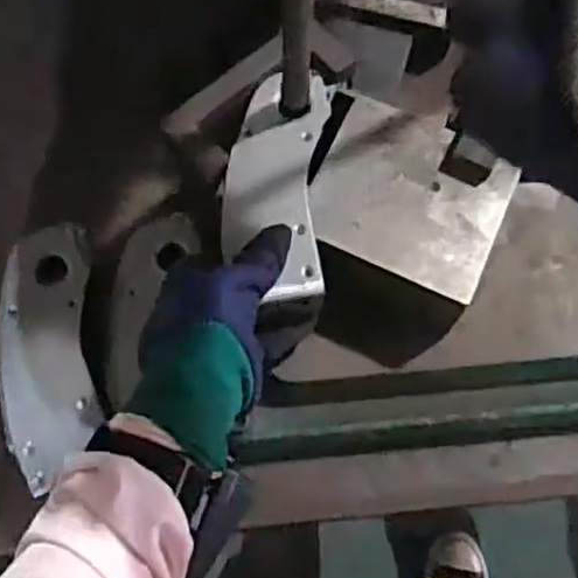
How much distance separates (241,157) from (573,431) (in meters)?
0.324

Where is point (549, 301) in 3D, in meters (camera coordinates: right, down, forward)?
(0.190, 0.008, 0.574)

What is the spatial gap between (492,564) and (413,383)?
80.5 cm

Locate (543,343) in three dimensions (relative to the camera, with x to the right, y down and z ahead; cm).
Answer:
(18.6, 3.8, 58.1)

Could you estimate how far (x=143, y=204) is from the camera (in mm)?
659

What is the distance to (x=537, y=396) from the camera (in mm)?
592

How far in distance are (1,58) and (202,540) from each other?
1.640 ft

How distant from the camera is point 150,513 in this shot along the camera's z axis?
0.395m

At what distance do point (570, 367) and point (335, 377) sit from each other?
176 millimetres

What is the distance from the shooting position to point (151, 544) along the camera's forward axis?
1.288 ft

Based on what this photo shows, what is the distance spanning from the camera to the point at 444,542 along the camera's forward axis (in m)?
1.257

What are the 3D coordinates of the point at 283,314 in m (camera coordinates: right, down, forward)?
(-0.004, 0.016, 0.531)

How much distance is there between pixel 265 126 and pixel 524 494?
1.150 ft

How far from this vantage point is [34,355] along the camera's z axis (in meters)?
0.554

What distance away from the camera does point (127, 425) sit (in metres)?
0.420

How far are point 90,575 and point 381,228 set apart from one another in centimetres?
26.4

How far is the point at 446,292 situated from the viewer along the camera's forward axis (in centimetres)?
50.4

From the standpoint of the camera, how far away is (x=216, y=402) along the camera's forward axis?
1.434ft
